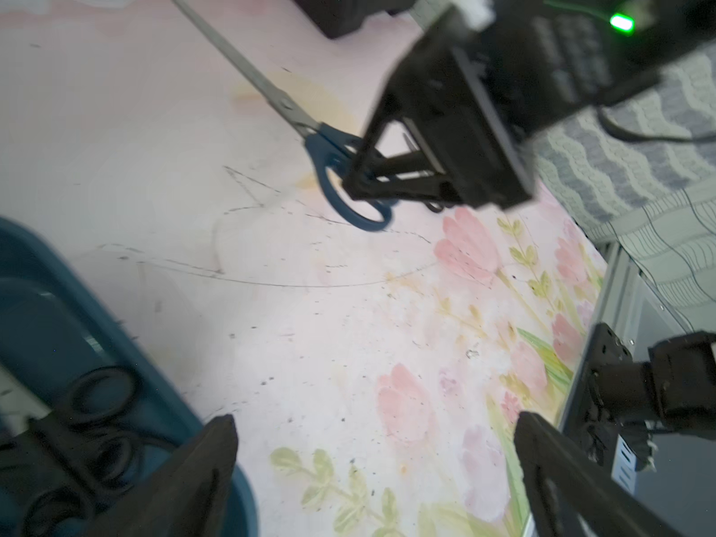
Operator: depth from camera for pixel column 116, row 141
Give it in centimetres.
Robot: Around 26 centimetres
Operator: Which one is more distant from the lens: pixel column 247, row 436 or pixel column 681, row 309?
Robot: Pixel column 681, row 309
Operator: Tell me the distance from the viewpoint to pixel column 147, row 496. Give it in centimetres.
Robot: Around 7 centimetres
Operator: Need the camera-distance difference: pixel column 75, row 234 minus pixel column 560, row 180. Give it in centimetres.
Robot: Around -31 centimetres
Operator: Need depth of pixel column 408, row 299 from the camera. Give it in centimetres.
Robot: Around 32 centimetres
